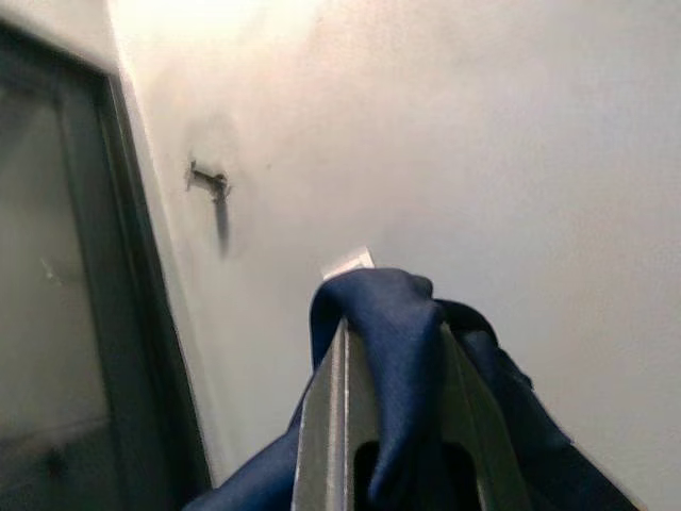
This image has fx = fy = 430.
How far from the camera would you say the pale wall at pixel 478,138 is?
Approx. 48.7 cm
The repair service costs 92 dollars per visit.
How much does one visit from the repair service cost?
One visit costs 92 dollars.
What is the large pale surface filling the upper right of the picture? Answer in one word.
Wall
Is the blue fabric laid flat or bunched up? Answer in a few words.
Bunched up.
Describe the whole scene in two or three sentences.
A gripper at the bottom of the view has dark blue fabric bunched around its fingers. Behind it is a plain, pale wall with a small fixture or damaged spot sticking out of it. A dark-framed panel that looks like a door or window is on the left.
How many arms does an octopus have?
An octopus has eight arms.
